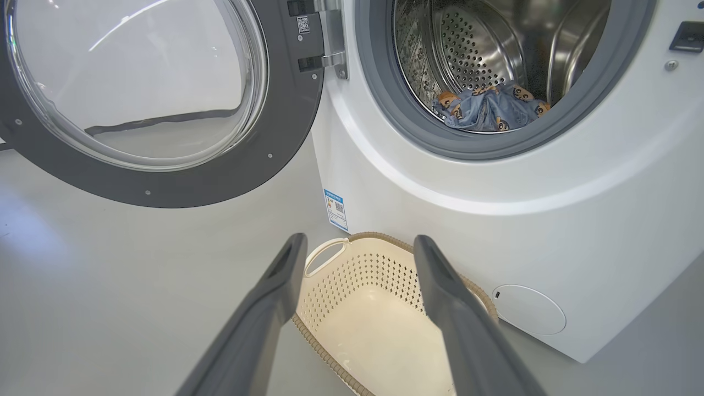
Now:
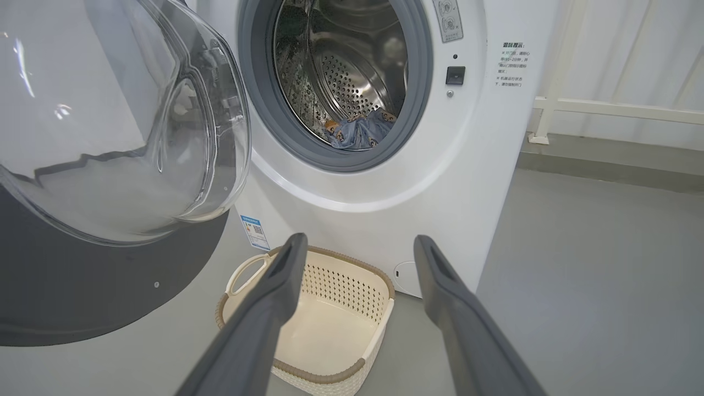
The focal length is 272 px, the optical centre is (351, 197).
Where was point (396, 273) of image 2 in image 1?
[496, 293]
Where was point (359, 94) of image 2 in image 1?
[481, 63]
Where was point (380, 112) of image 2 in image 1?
[512, 87]
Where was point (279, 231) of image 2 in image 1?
[363, 216]
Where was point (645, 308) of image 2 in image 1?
out of view
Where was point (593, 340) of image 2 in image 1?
out of view
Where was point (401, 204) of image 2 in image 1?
[536, 214]
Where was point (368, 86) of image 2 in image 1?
[497, 52]
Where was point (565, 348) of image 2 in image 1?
out of view
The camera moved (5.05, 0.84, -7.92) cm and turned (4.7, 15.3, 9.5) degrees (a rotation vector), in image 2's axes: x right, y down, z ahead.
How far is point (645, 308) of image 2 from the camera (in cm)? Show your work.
Same point in image 1: out of view, so can't triangulate
Estimated depth ≈ 52.5 cm
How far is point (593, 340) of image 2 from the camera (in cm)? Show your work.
Same point in image 1: out of view, so can't triangulate
Estimated depth ≈ 48.2 cm
